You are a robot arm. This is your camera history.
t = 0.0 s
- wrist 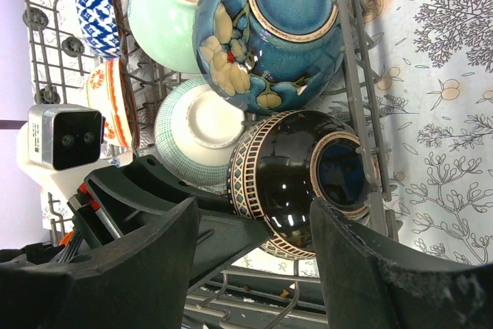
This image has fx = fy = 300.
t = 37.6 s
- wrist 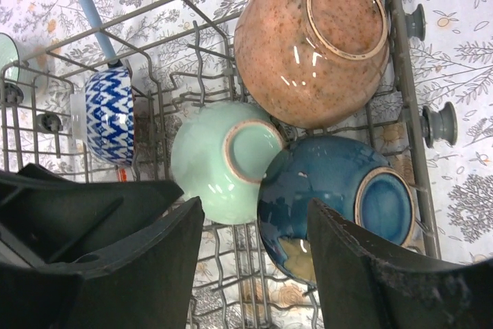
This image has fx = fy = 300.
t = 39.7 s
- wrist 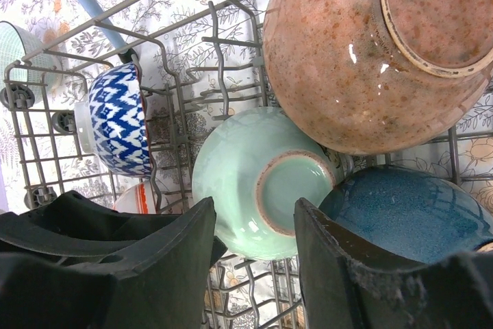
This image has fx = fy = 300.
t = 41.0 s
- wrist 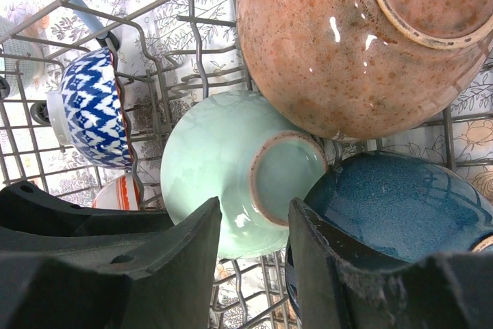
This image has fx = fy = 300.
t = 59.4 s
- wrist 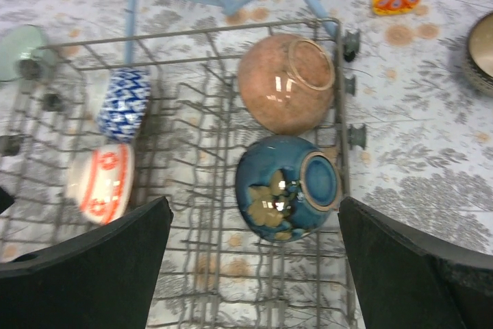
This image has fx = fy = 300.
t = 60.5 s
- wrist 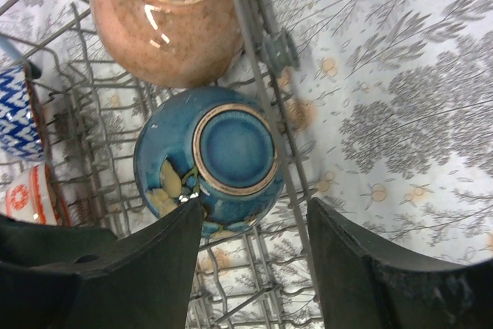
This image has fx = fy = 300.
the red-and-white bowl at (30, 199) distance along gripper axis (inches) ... 3.2
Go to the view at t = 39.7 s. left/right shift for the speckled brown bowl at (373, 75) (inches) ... right by 2.0
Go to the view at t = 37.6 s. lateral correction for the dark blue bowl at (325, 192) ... right
